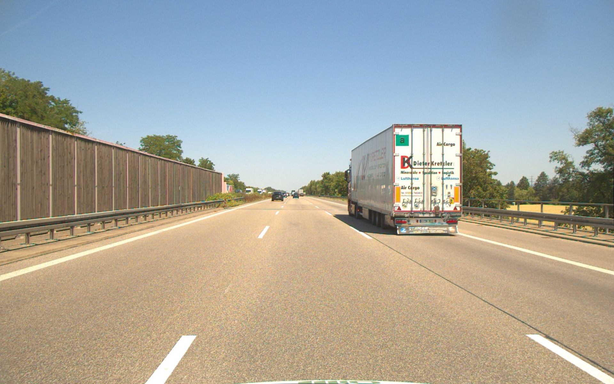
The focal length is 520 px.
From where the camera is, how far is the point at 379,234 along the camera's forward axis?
62.8 ft

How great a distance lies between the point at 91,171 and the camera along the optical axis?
20.5 meters

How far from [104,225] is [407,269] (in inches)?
491

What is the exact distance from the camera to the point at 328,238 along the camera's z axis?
1724cm

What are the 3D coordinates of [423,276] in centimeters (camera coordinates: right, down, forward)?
(206, 155, 955)

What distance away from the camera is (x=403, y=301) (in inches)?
291

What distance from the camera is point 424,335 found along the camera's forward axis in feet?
18.5

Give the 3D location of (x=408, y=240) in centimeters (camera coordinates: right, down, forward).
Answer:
(316, 161, 1697)

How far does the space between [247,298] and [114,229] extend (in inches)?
528

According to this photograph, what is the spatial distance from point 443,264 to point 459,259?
38.6 inches

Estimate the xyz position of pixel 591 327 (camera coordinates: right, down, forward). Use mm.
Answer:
(3255, 1537, 6018)

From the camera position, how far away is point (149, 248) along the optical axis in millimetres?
13890

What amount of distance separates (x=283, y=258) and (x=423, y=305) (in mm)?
5363

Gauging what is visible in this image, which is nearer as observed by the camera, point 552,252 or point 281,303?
point 281,303

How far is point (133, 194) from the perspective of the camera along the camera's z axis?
1018 inches

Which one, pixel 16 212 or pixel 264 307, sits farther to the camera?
pixel 16 212

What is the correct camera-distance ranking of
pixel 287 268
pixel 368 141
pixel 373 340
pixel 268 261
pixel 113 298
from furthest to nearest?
pixel 368 141
pixel 268 261
pixel 287 268
pixel 113 298
pixel 373 340

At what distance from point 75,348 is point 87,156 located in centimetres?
1647

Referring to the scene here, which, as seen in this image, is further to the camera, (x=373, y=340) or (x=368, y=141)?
(x=368, y=141)

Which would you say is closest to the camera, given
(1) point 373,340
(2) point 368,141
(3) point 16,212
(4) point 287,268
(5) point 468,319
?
(1) point 373,340

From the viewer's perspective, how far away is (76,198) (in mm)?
19067

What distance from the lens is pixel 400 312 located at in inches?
264

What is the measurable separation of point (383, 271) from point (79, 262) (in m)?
6.63
